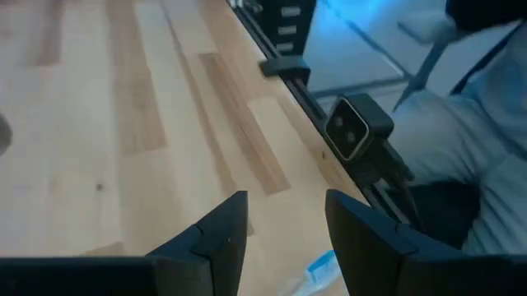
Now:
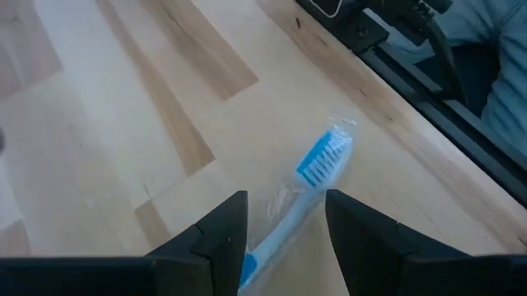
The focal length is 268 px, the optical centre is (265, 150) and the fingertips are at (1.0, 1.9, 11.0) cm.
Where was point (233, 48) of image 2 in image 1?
[278, 162]
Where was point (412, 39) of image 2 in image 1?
[393, 188]
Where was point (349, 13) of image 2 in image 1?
[358, 161]
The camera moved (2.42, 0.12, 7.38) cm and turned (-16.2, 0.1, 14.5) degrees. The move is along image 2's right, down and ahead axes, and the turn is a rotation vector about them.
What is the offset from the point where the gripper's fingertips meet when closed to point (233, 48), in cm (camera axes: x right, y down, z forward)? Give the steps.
Match in image 1: (278, 162)
Lens distortion: small
Corrected for the turn = (278, 162) rotated by (16.2, -0.1, -14.5) degrees = (271, 82)
Shift in x = 271 - 233 = 38 px
Pixels from centre = 271 - 265 = 6 px
Depth = (focal length * move right - pixels from centre * move ahead) / shift = (268 * 2.42 - 6 * 7.38) / 38 = (648.56 - 44.28) / 38 = 604.28 / 38 = 15.9 cm
Right of the camera = (x - centre x) * depth / focal length = (233 - 265) * 15.9 / 268 = -1.9 cm
Down from the camera = (y - centre y) * depth / focal length = (48 - 150) * 15.9 / 268 = -6.1 cm
From the fingertips = (right, down, depth) - fingertips = (-1.9, -6.1, 15.9) - (1.0, 1.9, 11.0) = (-2.9, -8.0, 4.9) cm
Between the fingers? no
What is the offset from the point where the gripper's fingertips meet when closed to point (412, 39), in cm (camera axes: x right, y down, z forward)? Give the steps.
Match in image 1: (393, 188)
Lens distortion: small
Corrected for the turn = (393, 188) rotated by (16.2, -0.1, -14.5) degrees = (390, 79)
Shift in y = 79 - 39 = 40 px
Pixels from centre = 79 - 150 = -71 px
Depth = (focal length * move down - pixels from centre * move ahead) / shift = (268 * 0.12 - (-71) * 7.38) / 40 = (32.16 - (-523.98)) / 40 = 556.14 / 40 = 13.9 cm
Right of the camera ≈ 7.8 cm
Down from the camera ≈ -5.8 cm
From the fingertips = (right, down, depth) - fingertips = (7.8, -5.8, 13.9) - (1.0, 1.9, 11.0) = (6.8, -7.7, 2.9) cm
Between the fingers? no
